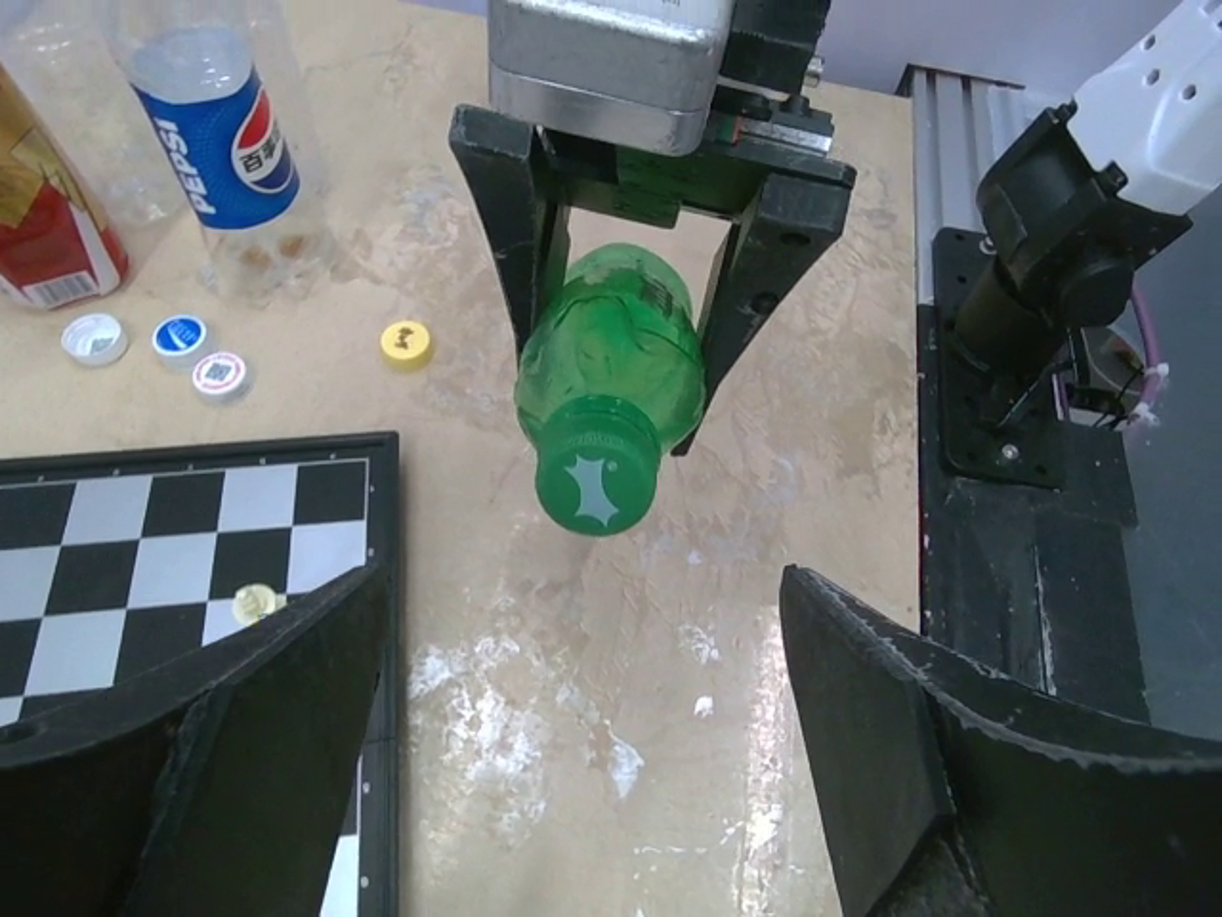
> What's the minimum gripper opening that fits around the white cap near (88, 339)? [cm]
3.6 centimeters
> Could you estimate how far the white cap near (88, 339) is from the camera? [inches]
16.7 inches
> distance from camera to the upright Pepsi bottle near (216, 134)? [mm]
352 millimeters
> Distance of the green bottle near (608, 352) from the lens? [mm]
210 millimeters
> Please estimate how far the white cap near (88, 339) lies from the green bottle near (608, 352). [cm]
37.5 centimeters
